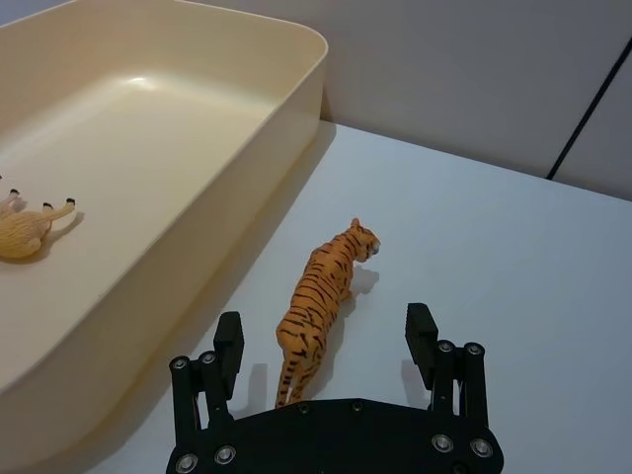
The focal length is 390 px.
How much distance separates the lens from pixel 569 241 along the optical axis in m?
0.282

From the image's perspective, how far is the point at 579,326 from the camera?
23.7 centimetres

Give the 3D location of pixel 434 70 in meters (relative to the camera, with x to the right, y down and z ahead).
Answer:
(0.093, -0.131, 0.302)

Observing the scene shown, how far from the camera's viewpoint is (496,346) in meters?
0.229

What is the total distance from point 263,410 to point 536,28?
29.3 centimetres

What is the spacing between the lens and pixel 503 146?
1.058 feet

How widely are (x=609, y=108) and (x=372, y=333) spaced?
0.752ft

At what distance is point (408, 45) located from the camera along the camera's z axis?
297 mm

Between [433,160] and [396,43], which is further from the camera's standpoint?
[433,160]

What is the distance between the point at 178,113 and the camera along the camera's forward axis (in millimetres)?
373

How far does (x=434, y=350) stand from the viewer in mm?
149

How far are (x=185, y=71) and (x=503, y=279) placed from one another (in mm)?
346

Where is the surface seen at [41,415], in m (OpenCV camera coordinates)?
(-0.103, 0.067, 0.145)

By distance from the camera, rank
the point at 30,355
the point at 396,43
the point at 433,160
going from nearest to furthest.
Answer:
the point at 30,355
the point at 396,43
the point at 433,160

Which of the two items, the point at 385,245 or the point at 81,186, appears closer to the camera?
the point at 385,245

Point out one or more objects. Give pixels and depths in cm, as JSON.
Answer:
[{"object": "orange tiger toy", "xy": [321, 285], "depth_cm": 18.8}]

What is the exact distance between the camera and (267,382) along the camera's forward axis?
0.213 metres

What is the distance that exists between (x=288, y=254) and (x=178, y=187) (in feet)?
0.370
